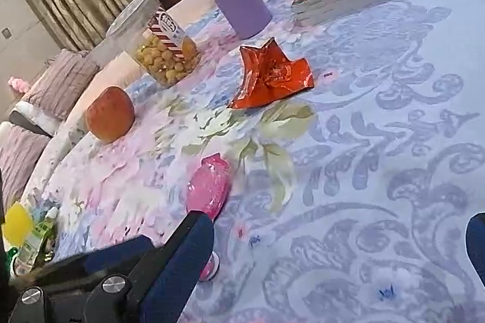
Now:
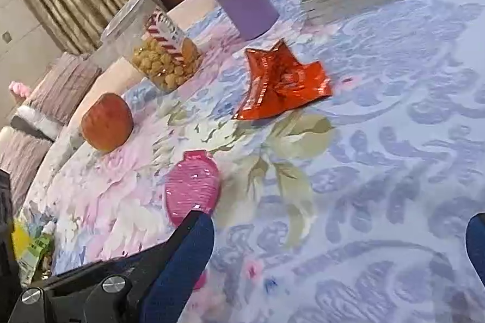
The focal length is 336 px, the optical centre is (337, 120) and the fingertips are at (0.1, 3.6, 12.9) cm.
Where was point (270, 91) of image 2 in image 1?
[260, 83]
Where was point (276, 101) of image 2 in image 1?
[266, 92]
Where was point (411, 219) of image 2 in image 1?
[371, 186]
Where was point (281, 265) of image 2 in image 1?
[264, 226]
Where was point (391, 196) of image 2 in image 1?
[356, 167]
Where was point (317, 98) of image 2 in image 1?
[301, 89]
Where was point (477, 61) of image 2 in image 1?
[436, 57]
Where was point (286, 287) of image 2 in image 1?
[267, 243]
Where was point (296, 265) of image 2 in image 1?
[276, 225]
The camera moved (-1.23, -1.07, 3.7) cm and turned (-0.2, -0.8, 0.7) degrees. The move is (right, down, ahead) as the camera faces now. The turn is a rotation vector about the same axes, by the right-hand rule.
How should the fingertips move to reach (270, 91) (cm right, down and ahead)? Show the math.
Match in image 1: (260, 83)
Lens distortion: small
With the camera's turn undone = (260, 83) rotated by (0.2, 0.8, -0.7) degrees = (264, 83)
Disparity in y = 83 - 91 = -8 px, too small to triangulate
Depth by eye ~ 25.7 cm
Right of the camera ~ -5.3 cm
Down from the camera ~ -2.3 cm
Offset = (right, down, depth) - fingertips = (-5.3, -2.3, 25.7) - (0.1, 3.6, 12.9) = (-5.4, -5.9, 12.8) cm
If I closed now, would that point be between the fingertips? no
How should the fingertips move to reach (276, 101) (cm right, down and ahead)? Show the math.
Match in image 1: (266, 92)
Lens distortion: small
With the camera's turn undone = (266, 92) rotated by (0.2, 0.8, -0.7) degrees = (271, 92)
Disparity in y = 92 - 101 = -9 px, too small to triangulate
Depth by eye ~ 25.8 cm
Right of the camera = (x - centre x) * depth / focal length = (276 - 337) * 25.8 / 336 = -4.7 cm
Down from the camera = (y - centre y) * depth / focal length = (101 - 120) * 25.8 / 336 = -1.5 cm
Offset = (right, down, depth) - fingertips = (-4.7, -1.5, 25.8) - (0.1, 3.6, 12.9) = (-4.8, -5.1, 12.9) cm
If I closed now, would that point be between the fingertips? no
